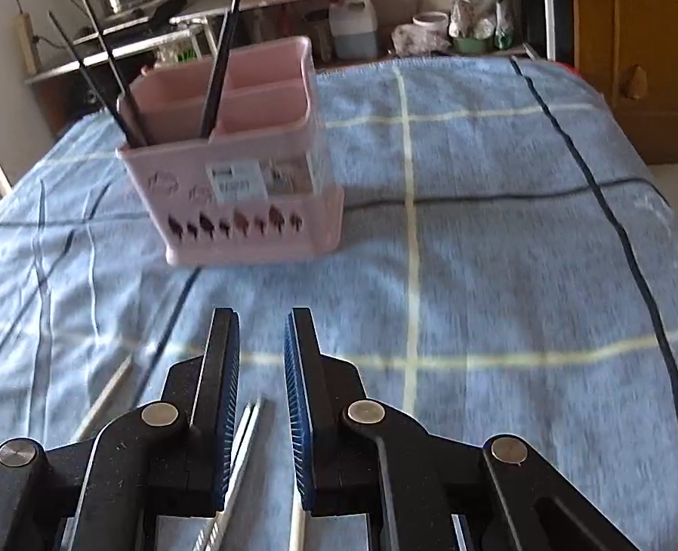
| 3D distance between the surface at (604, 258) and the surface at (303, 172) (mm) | 222 |
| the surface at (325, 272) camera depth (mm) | 338 |
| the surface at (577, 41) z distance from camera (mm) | 1178 |
